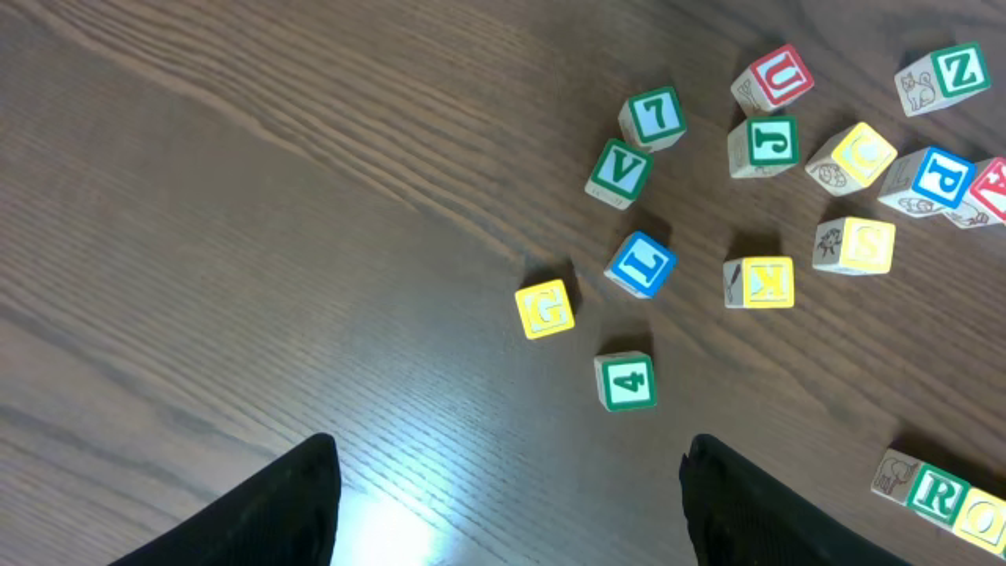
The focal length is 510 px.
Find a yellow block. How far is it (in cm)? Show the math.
Pixel: (771, 293)
Edge pixels: (767, 258), (769, 307)
Apparent size = √((769 - 767)² + (307 - 258)²) = 49 px
True size ≈ 2.9 cm
Depth = focal length × true size / apparent size = 510 × 2.9 / 49 = 30.2 cm
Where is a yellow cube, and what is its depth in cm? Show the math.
Pixel: (543, 301)
Edge pixels: (537, 284), (552, 334)
Apparent size = √((552 - 537)² + (334 - 284)²) = 52 px
True size ≈ 3.1 cm
Depth = focal length × true size / apparent size = 510 × 3.1 / 52 = 30.4 cm
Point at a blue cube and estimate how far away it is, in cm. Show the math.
Pixel: (645, 261)
Edge pixels: (625, 290), (657, 243)
Apparent size = √((657 - 625)² + (290 - 243)²) = 57 px
True size ≈ 3.4 cm
Depth = focal length × true size / apparent size = 510 × 3.4 / 57 = 30.4 cm
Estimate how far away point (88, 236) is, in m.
0.350
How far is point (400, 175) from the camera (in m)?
0.344
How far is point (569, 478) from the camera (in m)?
0.333
